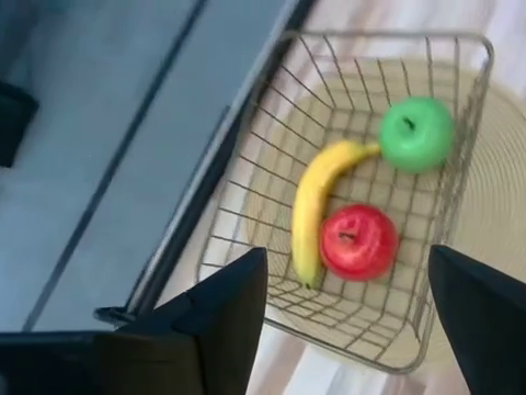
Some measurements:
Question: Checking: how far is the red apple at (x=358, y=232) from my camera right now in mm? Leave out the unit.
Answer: 351

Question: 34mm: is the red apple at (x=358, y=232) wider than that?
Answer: Yep

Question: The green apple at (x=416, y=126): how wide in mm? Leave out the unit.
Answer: 75

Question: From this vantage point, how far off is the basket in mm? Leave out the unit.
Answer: 487

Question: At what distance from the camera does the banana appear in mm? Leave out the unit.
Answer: 419

